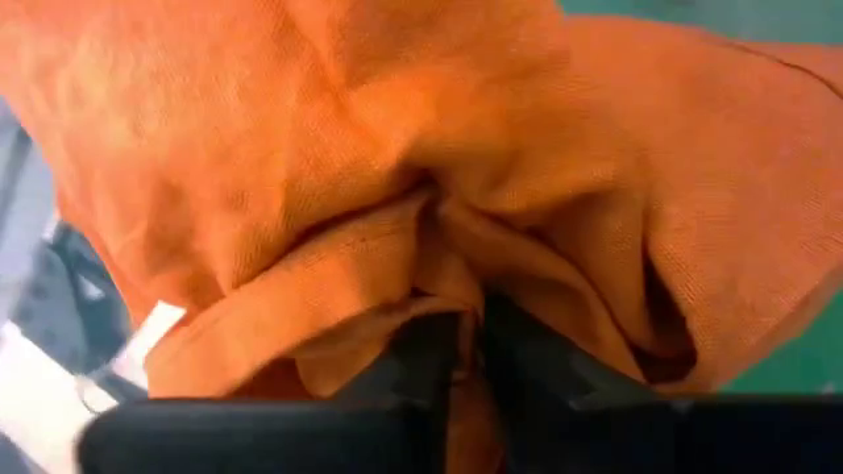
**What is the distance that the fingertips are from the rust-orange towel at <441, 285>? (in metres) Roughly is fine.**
about 0.03 m

